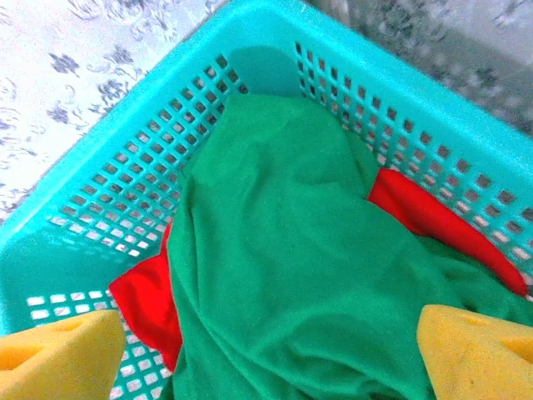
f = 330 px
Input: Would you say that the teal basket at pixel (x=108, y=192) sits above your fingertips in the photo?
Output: Yes
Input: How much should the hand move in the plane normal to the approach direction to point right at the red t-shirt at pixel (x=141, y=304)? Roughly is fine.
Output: 9 cm left and 10 cm down
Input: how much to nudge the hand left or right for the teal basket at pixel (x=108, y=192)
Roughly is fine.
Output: 11 cm left
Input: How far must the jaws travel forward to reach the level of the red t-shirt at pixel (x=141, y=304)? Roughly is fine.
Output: Around 12 cm
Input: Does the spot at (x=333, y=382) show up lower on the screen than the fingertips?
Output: Yes
